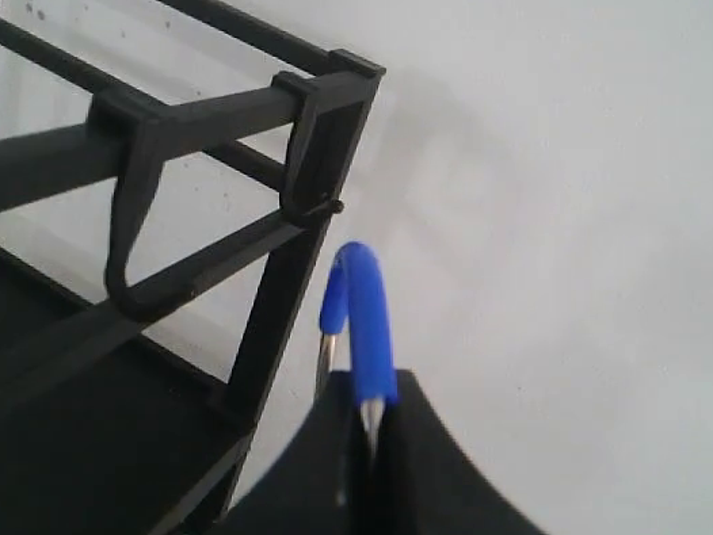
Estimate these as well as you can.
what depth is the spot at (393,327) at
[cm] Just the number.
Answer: 38.5
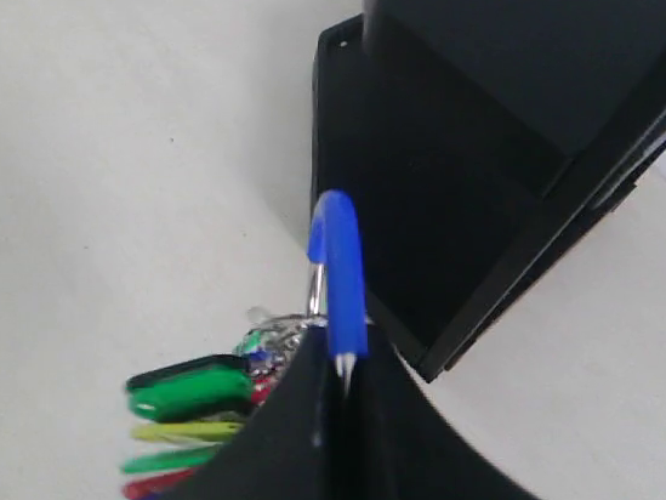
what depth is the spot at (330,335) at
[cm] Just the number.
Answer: 10.9
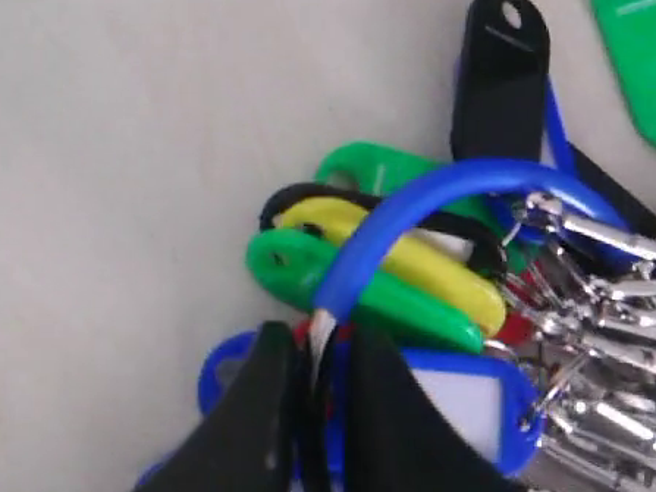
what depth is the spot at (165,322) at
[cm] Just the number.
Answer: 14.2
